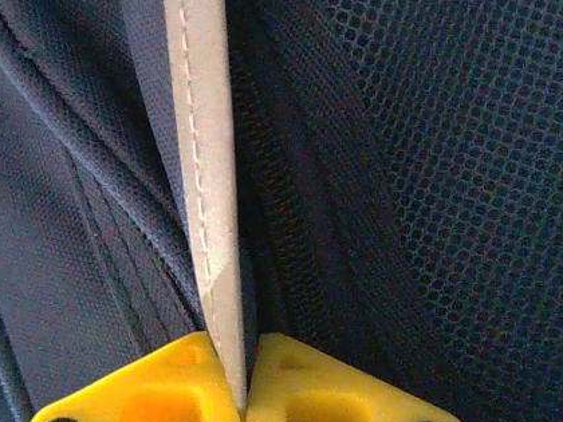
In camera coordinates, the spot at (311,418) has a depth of 7.5 centimeters.
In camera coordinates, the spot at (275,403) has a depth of 7.0 centimeters.
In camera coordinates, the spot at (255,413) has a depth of 6.8 centimeters.
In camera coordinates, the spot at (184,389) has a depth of 7.3 centimeters.
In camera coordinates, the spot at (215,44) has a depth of 6.8 centimeters.
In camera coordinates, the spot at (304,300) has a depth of 10.4 centimeters.
